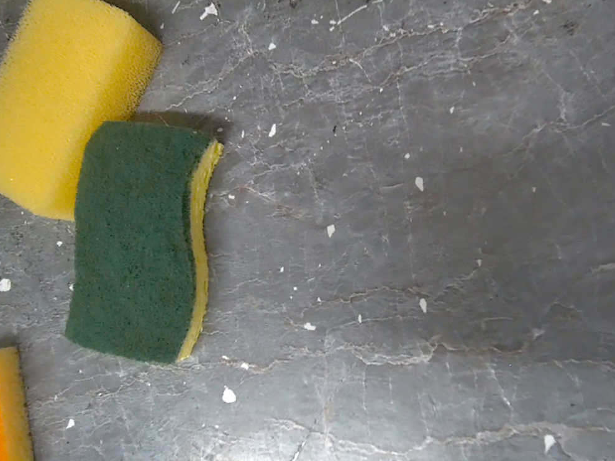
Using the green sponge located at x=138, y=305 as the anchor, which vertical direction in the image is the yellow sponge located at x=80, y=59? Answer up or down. up
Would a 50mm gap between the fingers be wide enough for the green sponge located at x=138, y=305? no
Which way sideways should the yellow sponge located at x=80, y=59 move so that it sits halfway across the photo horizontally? right
